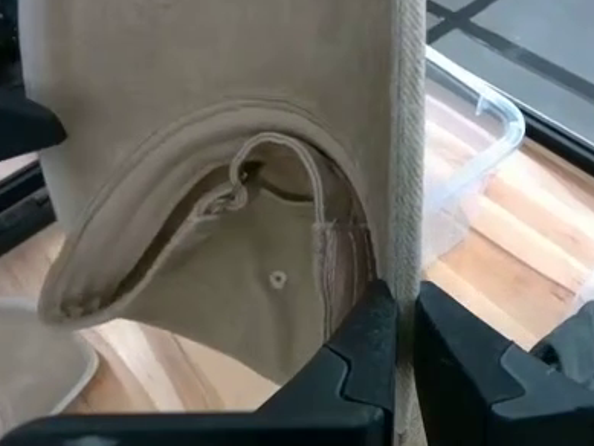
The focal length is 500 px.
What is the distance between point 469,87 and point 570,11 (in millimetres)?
2073

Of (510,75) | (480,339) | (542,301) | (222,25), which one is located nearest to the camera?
(480,339)

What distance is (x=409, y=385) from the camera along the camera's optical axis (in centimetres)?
9.7

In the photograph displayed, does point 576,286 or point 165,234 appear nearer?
point 165,234

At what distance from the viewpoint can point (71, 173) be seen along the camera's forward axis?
0.628 feet

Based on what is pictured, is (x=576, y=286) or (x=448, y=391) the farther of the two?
(x=576, y=286)

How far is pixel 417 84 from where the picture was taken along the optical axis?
0.312ft

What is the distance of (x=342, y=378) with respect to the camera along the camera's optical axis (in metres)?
0.06

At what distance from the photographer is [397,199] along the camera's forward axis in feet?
0.32

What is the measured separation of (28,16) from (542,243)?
0.43 metres

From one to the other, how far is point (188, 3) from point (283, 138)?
0.05 metres

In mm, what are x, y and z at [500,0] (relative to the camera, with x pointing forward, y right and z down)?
(2089, 891, -977)

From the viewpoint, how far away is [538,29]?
194.3cm

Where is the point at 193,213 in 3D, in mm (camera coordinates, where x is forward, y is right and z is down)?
(185, -36, -3)

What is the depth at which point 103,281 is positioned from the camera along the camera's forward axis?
19.7cm

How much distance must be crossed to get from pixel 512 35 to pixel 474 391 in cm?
221.5

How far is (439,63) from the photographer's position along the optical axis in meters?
0.39

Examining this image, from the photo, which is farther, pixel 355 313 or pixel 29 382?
pixel 29 382

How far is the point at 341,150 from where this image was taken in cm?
14.3

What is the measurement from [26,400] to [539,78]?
1.89 m

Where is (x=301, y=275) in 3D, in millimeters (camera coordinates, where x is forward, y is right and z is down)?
(177, 2, 19)

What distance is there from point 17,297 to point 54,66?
1.298 ft

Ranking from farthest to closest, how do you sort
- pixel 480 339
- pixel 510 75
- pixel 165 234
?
pixel 510 75
pixel 165 234
pixel 480 339
